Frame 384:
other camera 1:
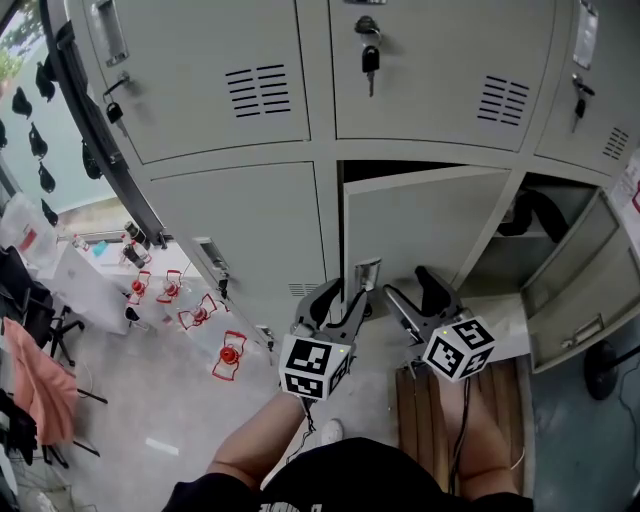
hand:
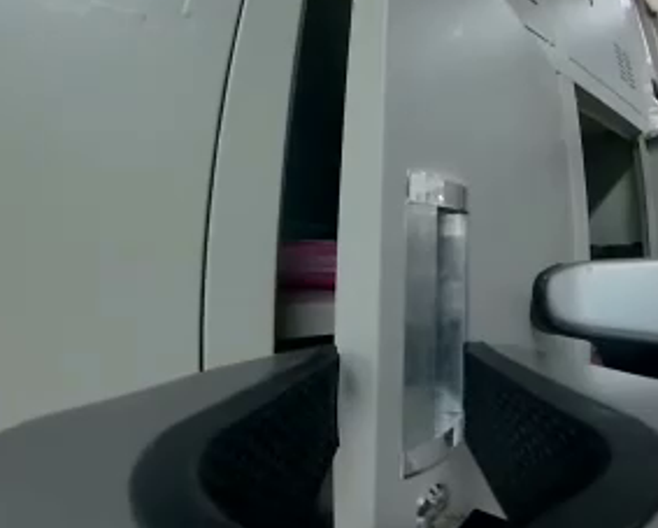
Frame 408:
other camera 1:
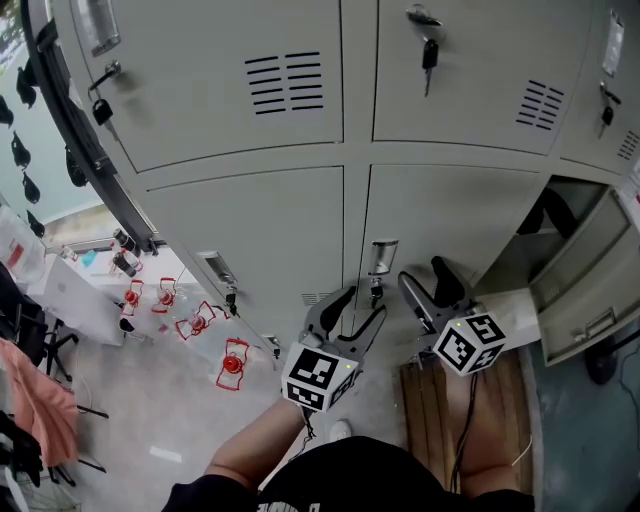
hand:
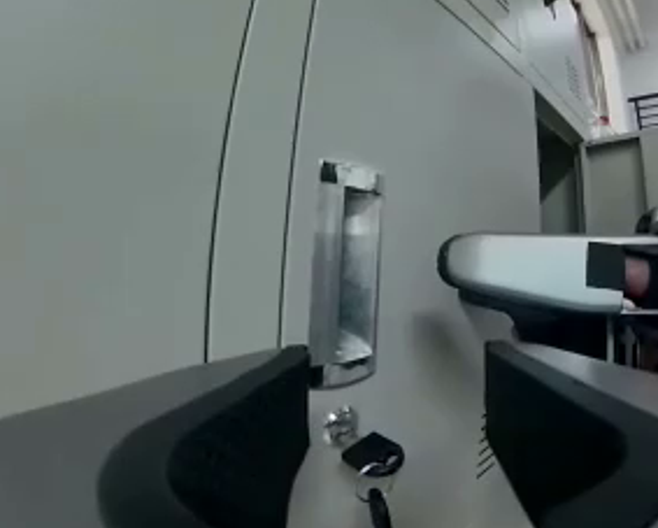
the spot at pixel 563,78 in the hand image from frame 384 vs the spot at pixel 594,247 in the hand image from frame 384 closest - the spot at pixel 563,78 in the hand image from frame 384
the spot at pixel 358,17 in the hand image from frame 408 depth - 16 centimeters
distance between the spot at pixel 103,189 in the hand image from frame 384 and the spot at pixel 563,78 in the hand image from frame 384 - 38 centimeters
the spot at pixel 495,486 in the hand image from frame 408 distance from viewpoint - 29 centimeters
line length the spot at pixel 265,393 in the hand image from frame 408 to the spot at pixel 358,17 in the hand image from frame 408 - 18 centimeters
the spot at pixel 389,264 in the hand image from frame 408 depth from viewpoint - 19 centimeters
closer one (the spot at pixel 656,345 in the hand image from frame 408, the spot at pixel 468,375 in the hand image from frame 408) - the spot at pixel 656,345 in the hand image from frame 408
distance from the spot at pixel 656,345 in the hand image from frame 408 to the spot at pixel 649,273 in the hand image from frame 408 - 5 centimeters
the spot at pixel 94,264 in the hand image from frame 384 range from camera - 13 centimeters
